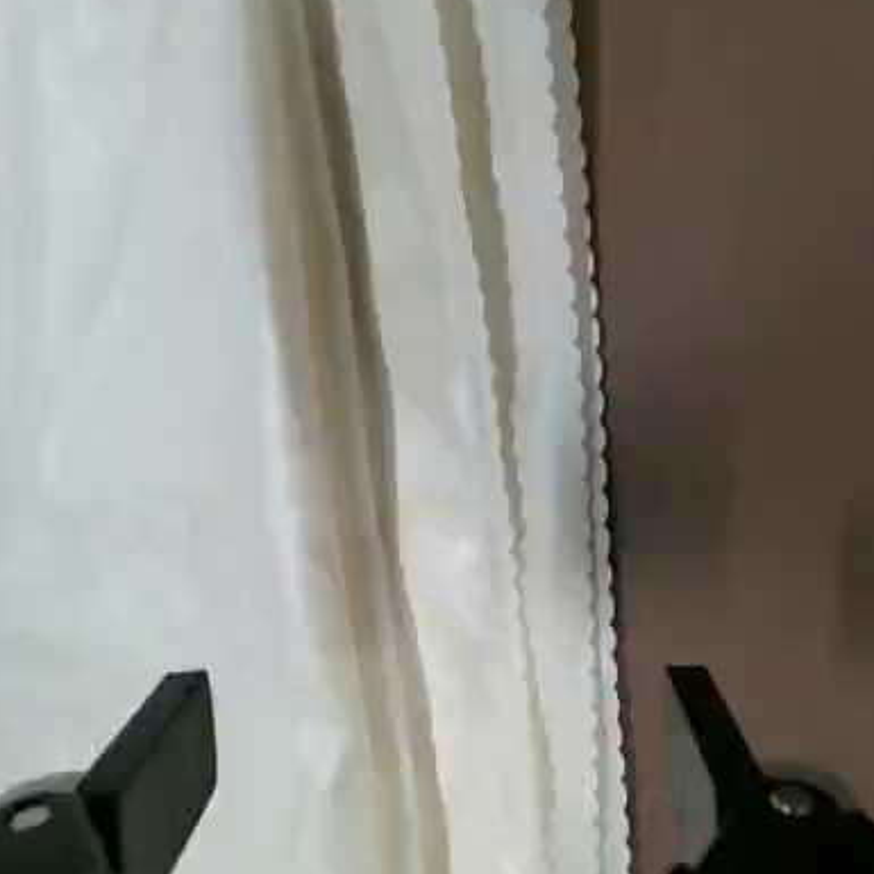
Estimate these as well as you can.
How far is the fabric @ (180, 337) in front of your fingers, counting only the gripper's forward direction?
The fabric @ (180, 337): 7.5 cm.
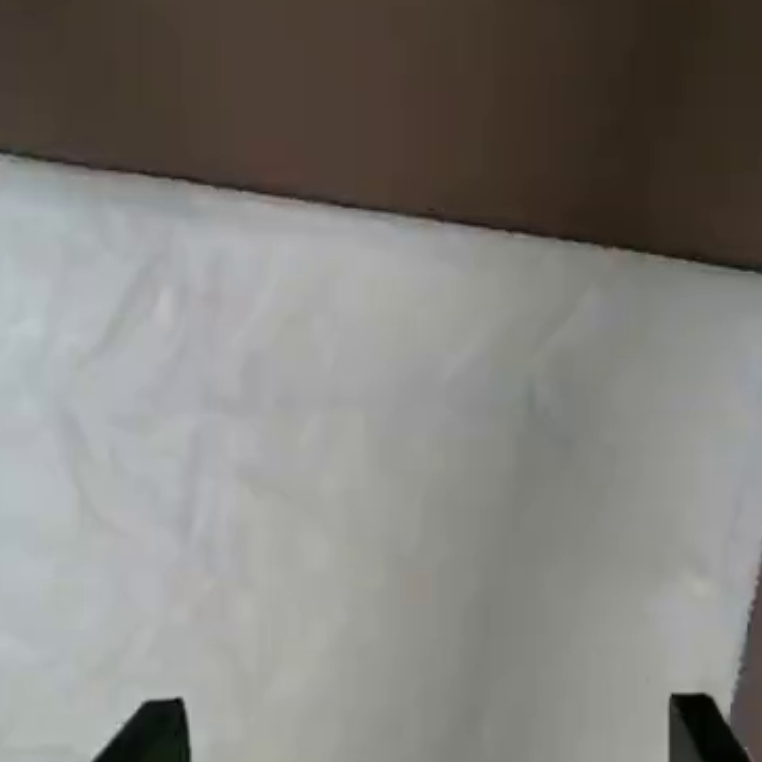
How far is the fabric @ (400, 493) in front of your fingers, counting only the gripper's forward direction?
The fabric @ (400, 493): 33.6 cm.
